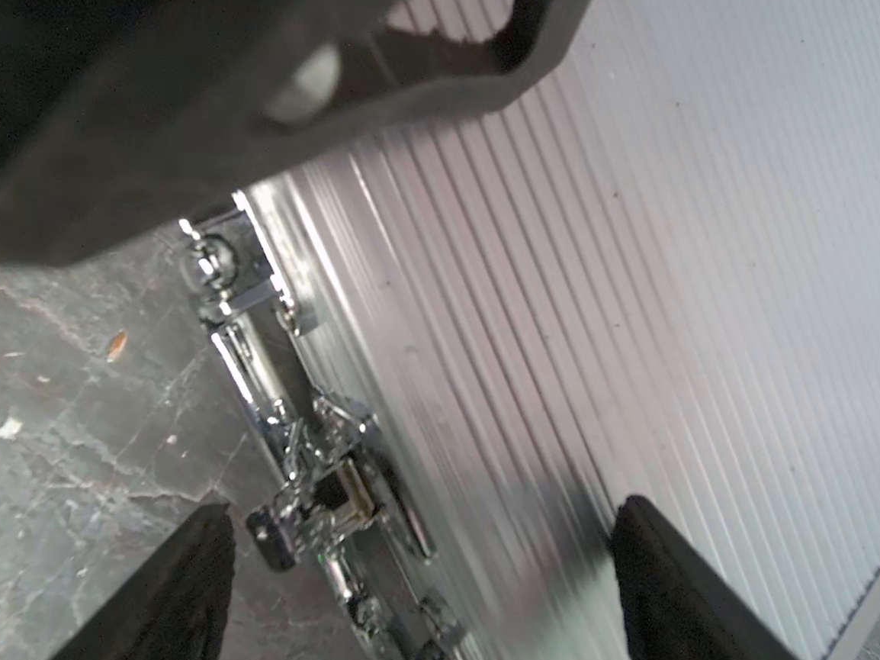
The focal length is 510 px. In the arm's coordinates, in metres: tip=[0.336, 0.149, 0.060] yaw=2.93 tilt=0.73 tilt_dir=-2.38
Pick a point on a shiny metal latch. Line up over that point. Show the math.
Shiny metal latch: at (338, 514)
Where the gripper would land: (418, 547)
Gap right in the image ≈ -0.013 m
Gap up in the image ≈ 0.004 m
Image right, in the arm's axes = (cos(yaw), sin(yaw)) = (cos(2.93), sin(2.93)) = (-0.978, 0.210)
Image up, in the arm's axes = (-sin(yaw), cos(yaw)) = (-0.210, -0.978)
Move = gap right * image right + gap up * image up = -0.013 * (-0.978, 0.210) + 0.004 * (-0.210, -0.978) = (0.012, -0.007) m
New position = tip + move = (0.336, 0.149) + (0.012, -0.007) = (0.348, 0.142) m
Length of the move = sqrt(0.012^2 + (-0.007)^2) = 0.014 m
Already lined up (within 0.02 m)? 0.014 < 0.02, so yes
